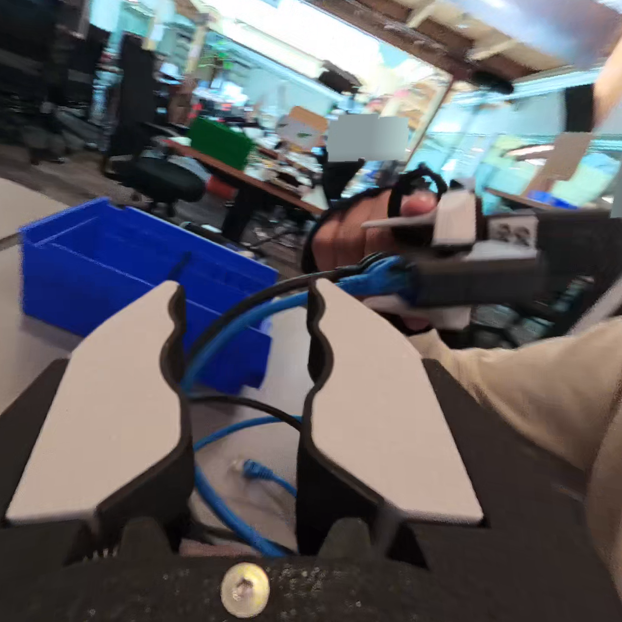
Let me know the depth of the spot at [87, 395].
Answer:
7.6 centimeters
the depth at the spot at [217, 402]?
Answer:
43.4 centimeters
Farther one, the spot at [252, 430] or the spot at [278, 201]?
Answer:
the spot at [278, 201]
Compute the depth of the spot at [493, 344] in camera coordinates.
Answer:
360.8 centimeters
